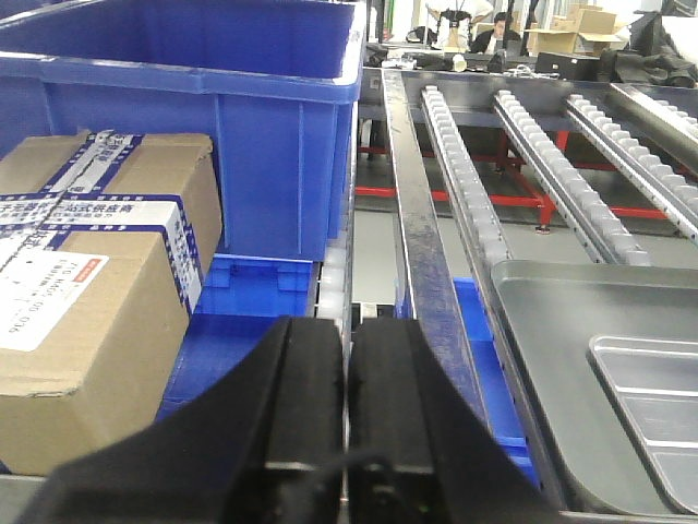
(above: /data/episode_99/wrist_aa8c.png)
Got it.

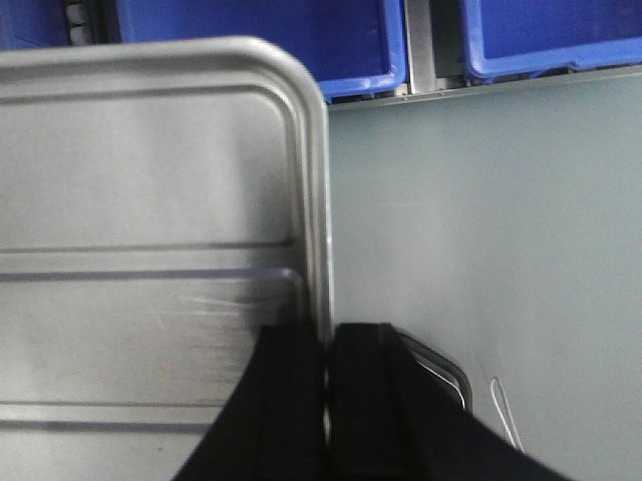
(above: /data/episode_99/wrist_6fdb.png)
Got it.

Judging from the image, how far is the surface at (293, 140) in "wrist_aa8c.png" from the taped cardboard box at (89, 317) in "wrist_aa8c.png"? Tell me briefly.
Straight line: 21.4 cm.
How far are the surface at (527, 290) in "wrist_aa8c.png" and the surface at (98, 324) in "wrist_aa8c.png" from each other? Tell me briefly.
36.1 cm
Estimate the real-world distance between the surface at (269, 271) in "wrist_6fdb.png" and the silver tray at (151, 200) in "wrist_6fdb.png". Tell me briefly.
Roughly 3.5 cm in a straight line.
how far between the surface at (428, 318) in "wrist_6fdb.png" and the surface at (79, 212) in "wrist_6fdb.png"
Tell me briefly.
My estimate is 92.3 cm.
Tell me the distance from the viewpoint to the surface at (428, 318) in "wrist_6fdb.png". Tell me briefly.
Estimated at 98.7 cm.
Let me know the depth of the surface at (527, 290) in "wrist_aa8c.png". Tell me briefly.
Depth: 48.6 cm.
